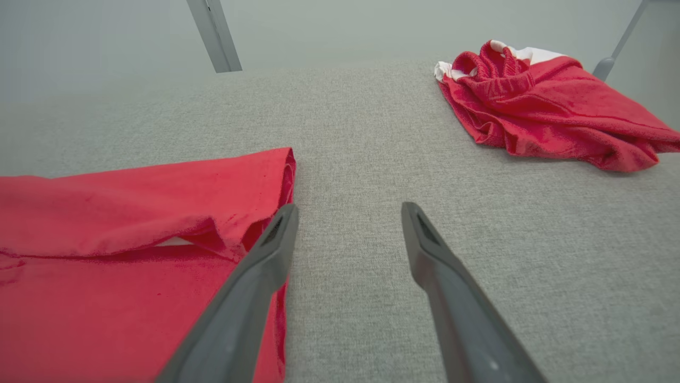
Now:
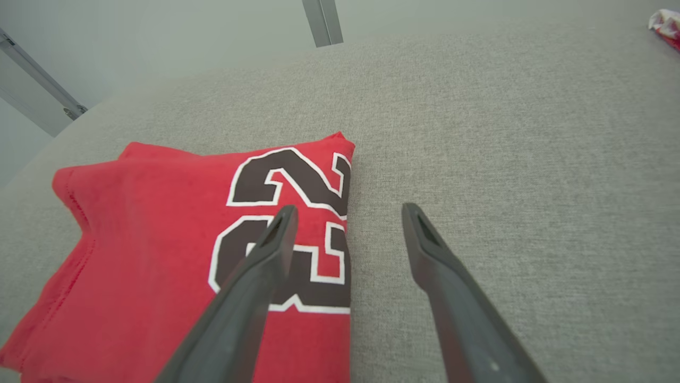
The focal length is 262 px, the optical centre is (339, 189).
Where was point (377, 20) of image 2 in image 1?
[273, 57]
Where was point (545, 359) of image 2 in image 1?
hidden
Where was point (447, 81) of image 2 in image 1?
[268, 110]
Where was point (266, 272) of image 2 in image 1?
on the gripper
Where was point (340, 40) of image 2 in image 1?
[239, 68]
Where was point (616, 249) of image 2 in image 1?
[327, 234]
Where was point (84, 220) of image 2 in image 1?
out of view
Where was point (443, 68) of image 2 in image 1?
[271, 100]
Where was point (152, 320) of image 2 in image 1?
out of view
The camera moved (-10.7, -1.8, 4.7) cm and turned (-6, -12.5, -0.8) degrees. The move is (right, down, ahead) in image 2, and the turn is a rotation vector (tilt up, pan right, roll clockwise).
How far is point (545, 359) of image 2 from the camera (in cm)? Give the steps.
In image 1: hidden, so can't triangulate
Depth ≈ 10.7 cm
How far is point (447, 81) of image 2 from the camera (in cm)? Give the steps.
In image 1: (268, 110)
Lens distortion: small
With the camera's turn undone = (268, 110) rotated by (6, 12.5, 0.8) degrees = (327, 82)
Disparity in x = 327 − 447 = -120 px
Pixels from centre = 327 − 339 = -12 px
Depth = (focal length × move right − pixels from centre × move ahead) / disparity = (262 × (-10.7) − (-12) × 4.7) / (-120) = (-2803.4 − (-56.4)) / (-120) = -2747 / (-120) = 22.9 cm
